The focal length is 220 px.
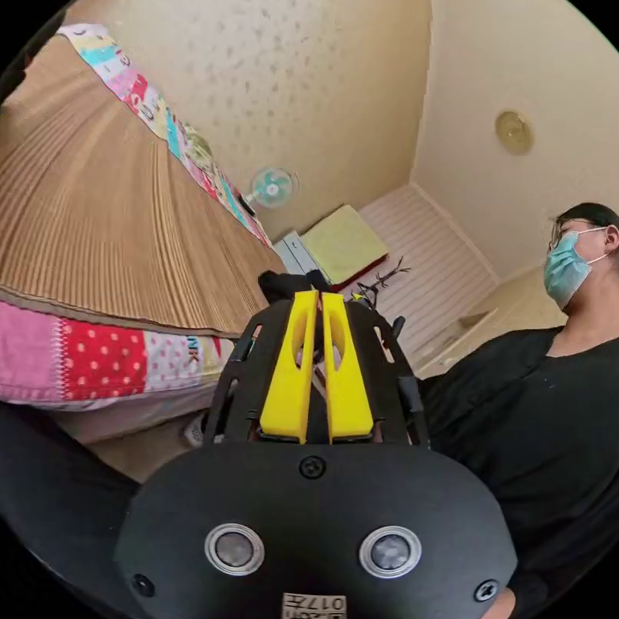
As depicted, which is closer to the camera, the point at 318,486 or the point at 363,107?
the point at 318,486

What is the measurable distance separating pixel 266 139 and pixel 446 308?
3311 millimetres

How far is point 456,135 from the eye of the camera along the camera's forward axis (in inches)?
73.27

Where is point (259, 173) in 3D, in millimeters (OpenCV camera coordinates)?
(-485, -1270, 1785)

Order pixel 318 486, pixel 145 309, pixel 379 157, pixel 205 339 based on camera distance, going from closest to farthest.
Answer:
1. pixel 318 486
2. pixel 145 309
3. pixel 205 339
4. pixel 379 157

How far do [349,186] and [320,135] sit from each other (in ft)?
3.56

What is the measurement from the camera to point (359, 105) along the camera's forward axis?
1.66 metres

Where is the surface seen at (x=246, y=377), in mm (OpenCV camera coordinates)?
(-24, 25, 77)

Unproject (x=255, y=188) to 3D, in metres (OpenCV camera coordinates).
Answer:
(-0.539, -1.161, 1.876)

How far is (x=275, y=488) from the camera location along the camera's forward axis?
0.04 m

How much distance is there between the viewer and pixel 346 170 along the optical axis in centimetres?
252.7

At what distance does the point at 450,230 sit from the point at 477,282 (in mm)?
1025

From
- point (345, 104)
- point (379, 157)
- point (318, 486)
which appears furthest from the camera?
point (379, 157)

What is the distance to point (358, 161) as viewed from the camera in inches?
96.89

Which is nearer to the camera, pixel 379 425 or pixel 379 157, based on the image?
pixel 379 425

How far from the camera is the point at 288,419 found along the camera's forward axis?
6.5 cm

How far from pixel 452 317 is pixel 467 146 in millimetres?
2525

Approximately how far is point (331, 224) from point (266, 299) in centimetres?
256.1

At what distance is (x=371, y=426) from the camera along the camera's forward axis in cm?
6.2

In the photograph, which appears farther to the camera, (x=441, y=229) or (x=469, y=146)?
(x=441, y=229)

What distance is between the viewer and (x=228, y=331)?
47.9cm

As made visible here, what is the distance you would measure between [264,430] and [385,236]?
375.3cm

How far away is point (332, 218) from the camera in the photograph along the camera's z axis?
3.13 metres
